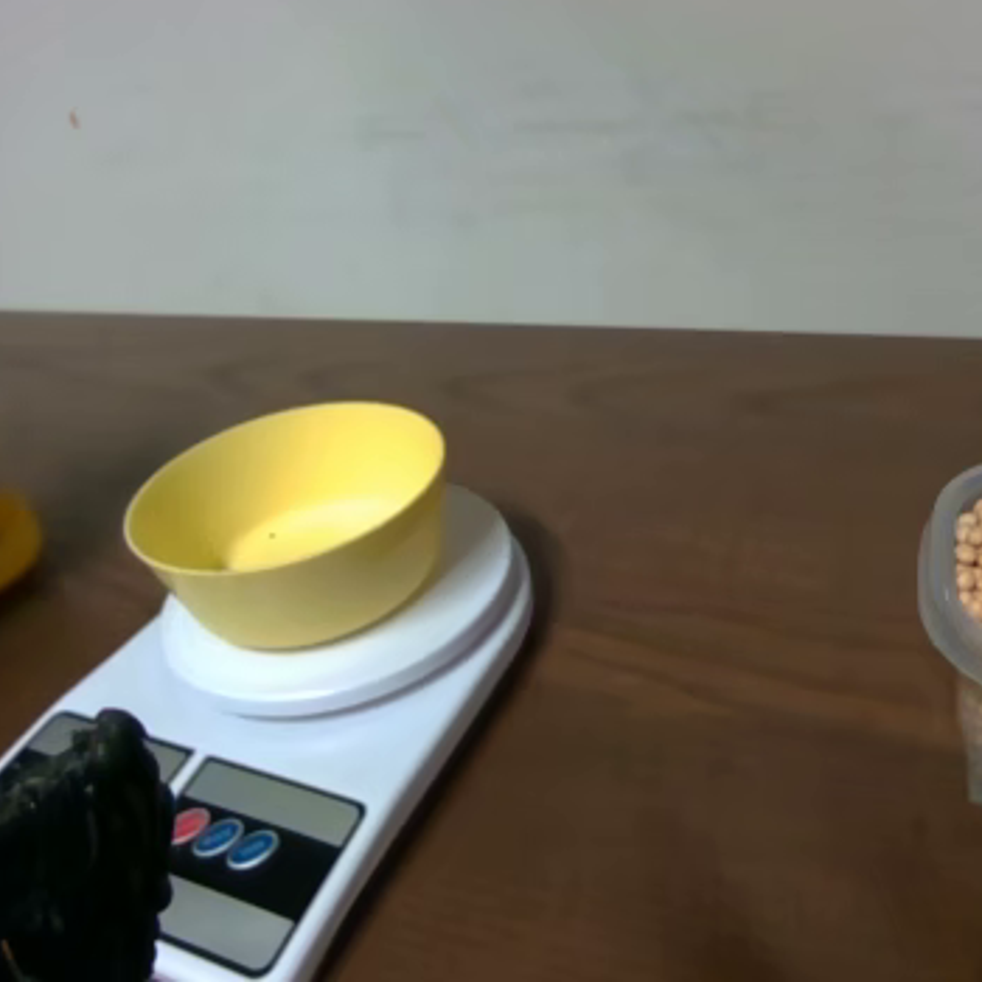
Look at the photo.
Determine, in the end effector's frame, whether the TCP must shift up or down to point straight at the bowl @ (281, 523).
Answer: down
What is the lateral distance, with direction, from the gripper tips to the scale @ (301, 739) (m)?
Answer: left by 0.101 metres
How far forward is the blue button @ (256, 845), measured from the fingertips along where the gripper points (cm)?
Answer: 13.0 centimetres
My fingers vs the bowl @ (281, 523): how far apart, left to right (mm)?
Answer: left by 133 millimetres
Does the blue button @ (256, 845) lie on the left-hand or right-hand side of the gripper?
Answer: left
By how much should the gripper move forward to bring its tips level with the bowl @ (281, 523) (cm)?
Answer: 26.4 centimetres
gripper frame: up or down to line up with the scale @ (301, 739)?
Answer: down
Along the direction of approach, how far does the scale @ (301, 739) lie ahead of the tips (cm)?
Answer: 17.0 centimetres
